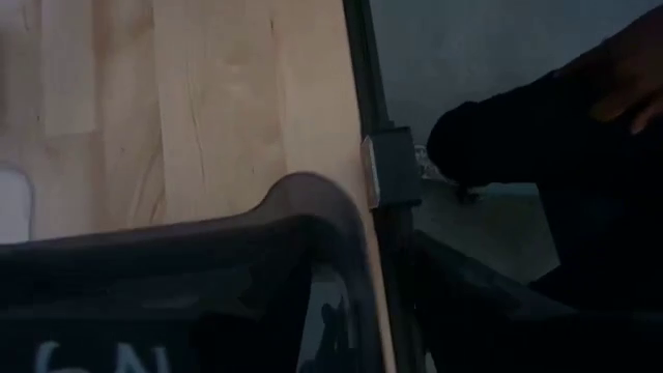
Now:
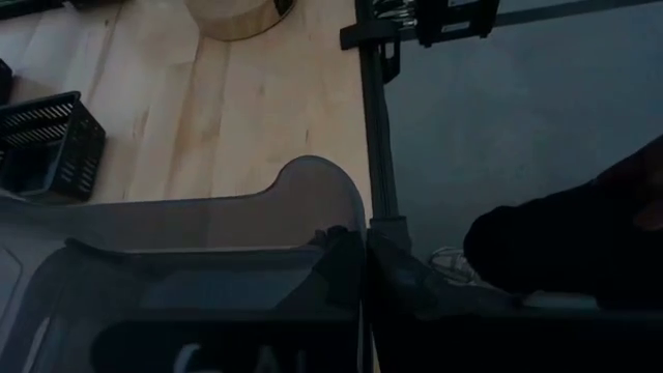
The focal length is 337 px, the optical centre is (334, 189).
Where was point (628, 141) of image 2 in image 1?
[574, 27]
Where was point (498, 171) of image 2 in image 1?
[452, 63]
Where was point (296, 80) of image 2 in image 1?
out of view
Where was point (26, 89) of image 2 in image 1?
out of view
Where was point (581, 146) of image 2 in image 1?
[532, 34]
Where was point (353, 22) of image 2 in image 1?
out of view
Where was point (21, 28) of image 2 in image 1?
out of view
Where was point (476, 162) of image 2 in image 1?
[430, 53]
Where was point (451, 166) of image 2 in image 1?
[405, 58]
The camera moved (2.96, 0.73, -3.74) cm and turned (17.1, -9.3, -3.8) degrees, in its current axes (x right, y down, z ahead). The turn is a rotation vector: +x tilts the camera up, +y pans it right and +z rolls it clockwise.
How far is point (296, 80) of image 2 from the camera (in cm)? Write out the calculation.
In image 1: out of view, so can't triangulate
Depth: about 36.1 cm
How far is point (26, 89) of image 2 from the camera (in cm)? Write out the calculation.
In image 1: out of view, so can't triangulate
Depth: about 43.9 cm
